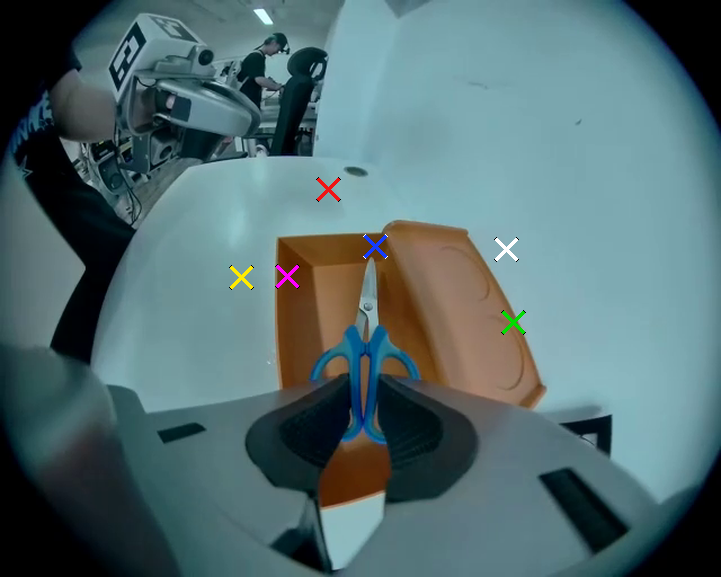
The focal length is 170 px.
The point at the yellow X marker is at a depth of 21.8 cm.
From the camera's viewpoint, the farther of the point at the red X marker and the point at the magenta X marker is the point at the red X marker.
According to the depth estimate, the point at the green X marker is 19.1 cm from the camera.
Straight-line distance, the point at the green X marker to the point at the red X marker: 45.9 cm.
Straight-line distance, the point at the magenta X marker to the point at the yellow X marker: 7.3 cm.
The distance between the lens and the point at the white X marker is 19.9 cm.
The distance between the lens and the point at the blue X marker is 23.7 cm.
